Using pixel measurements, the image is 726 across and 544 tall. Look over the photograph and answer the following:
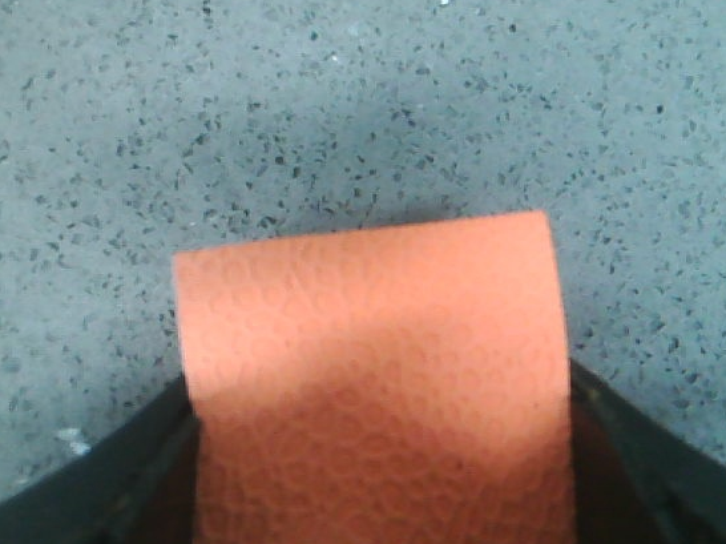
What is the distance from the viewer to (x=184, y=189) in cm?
16.6

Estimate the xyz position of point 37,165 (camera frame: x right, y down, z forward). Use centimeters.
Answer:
(-8.1, -2.7, 16.5)

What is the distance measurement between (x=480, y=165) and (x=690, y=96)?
0.06m

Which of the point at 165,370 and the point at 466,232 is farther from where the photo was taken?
the point at 165,370

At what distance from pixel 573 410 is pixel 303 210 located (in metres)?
0.09

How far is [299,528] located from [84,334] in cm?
8.6

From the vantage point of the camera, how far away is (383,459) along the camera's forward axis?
0.324 feet

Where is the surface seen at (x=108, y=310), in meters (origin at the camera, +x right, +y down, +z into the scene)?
(-0.061, 0.009, 0.160)

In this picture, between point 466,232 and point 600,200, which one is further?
point 600,200

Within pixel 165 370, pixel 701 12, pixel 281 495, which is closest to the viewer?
pixel 281 495

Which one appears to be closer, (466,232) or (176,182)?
(466,232)

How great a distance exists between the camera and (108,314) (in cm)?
15.9

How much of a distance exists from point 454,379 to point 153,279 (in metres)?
0.09

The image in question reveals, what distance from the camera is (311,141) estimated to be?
169 mm

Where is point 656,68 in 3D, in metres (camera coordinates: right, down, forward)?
(0.081, -0.056, 0.177)

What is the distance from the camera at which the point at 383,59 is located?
0.572 feet

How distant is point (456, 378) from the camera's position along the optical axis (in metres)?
0.10

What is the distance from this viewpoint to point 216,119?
169 millimetres

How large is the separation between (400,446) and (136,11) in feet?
0.45

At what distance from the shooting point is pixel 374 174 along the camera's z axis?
16.9 cm

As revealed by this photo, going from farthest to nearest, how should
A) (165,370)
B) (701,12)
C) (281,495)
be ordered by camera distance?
(701,12), (165,370), (281,495)

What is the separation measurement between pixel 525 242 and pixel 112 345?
4.08 inches

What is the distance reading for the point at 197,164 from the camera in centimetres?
16.7
